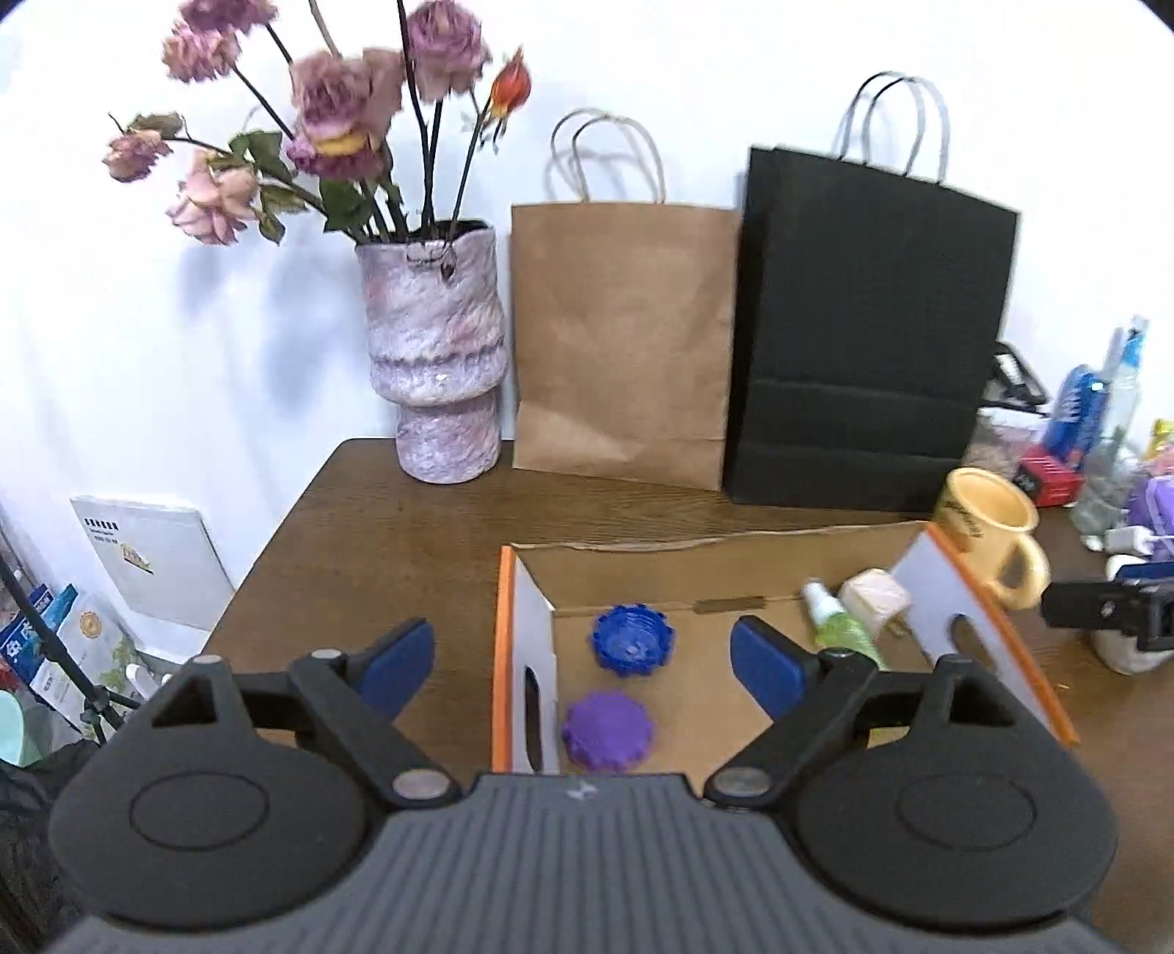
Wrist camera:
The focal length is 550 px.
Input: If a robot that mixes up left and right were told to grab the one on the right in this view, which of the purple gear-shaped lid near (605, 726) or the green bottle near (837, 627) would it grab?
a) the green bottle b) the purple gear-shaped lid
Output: b
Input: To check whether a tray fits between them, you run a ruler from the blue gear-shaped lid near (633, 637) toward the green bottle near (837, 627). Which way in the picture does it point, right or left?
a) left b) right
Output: b
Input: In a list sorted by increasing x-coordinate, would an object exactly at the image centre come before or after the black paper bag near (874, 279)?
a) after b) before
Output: b
